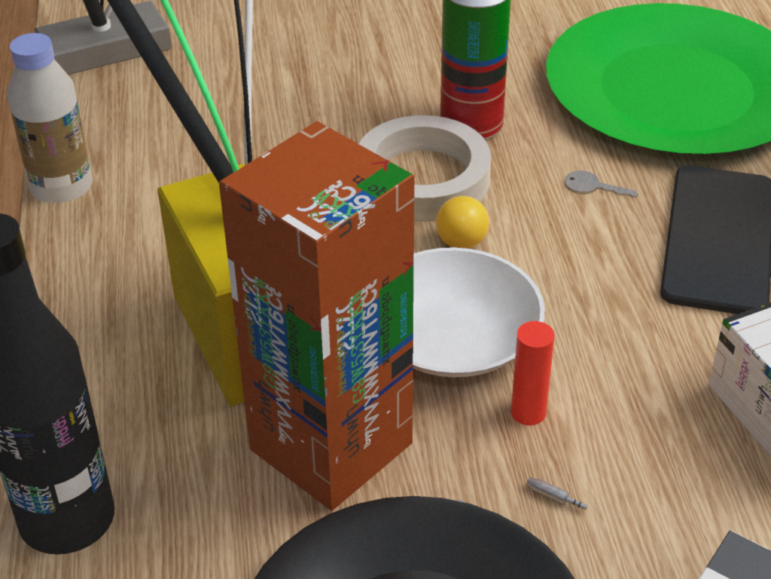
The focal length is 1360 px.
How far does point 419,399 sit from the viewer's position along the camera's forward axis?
915 mm

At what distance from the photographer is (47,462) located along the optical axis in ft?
2.519

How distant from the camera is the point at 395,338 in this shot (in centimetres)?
80.4

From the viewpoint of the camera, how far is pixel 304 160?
2.442ft

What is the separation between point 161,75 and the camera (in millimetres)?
851

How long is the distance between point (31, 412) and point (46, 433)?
1.9 cm

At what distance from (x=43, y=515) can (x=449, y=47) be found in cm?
49.1

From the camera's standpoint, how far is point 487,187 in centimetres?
107.4

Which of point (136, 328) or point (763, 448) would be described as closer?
point (763, 448)

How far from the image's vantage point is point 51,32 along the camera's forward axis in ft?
3.958

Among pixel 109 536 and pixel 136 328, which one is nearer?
pixel 109 536

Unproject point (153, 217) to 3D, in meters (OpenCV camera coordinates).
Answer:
(-0.181, -0.056, 1.057)

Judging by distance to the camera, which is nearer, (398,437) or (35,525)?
(35,525)

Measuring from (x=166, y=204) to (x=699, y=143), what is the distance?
44.8cm

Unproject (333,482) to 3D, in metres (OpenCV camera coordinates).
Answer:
(-0.031, 0.117, 0.830)

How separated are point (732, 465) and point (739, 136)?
34.0cm

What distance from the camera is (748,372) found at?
0.869m
